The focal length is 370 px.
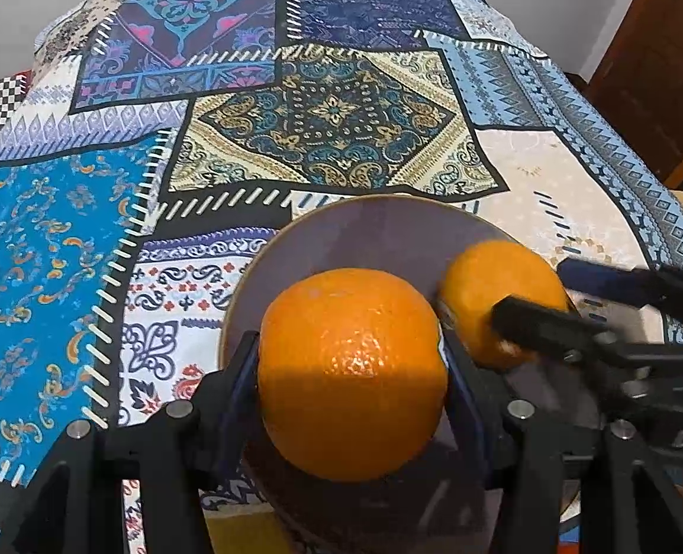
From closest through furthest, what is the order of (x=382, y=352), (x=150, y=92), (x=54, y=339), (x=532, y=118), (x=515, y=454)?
(x=515, y=454), (x=382, y=352), (x=54, y=339), (x=150, y=92), (x=532, y=118)

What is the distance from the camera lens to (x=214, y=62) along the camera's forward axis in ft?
0.894

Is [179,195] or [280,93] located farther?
[280,93]

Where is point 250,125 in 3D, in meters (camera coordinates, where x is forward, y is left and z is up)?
(0.251, 0.070, 0.113)

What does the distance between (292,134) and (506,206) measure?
0.163 metres

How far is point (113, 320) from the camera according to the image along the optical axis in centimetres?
15.0

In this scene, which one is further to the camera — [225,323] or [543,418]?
[225,323]

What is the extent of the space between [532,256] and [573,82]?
2.229 meters

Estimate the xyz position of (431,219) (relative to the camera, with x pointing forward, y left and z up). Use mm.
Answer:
(204, -52, 33)

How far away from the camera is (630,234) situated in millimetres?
208

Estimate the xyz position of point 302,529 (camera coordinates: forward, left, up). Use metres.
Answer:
(0.104, 0.014, -0.088)

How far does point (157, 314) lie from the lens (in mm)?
155

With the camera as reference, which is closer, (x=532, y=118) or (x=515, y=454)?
(x=515, y=454)

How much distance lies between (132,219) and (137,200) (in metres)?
0.015

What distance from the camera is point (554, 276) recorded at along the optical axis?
160 millimetres

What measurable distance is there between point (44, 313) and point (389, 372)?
7.03 inches

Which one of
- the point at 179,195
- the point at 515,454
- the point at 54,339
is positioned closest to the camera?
the point at 515,454

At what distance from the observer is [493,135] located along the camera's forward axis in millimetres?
277

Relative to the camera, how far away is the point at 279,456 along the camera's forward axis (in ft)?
0.401

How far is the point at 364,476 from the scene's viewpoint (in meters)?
0.092

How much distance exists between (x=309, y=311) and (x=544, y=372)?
0.148 metres

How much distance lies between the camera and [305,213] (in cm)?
18.4
